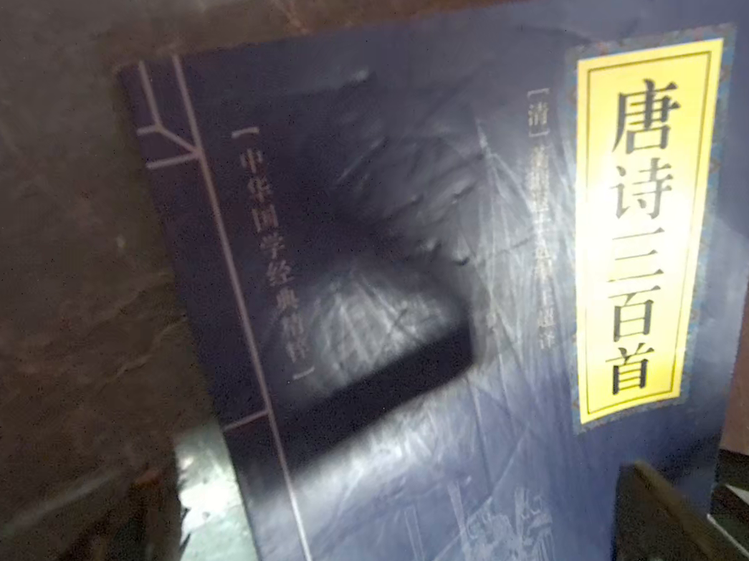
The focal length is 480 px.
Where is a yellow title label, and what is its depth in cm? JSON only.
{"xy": [645, 96], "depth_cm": 10.4}
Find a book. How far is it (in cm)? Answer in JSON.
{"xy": [459, 200], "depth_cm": 10.2}
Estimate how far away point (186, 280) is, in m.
0.088
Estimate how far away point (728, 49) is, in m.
0.105
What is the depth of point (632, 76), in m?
0.102
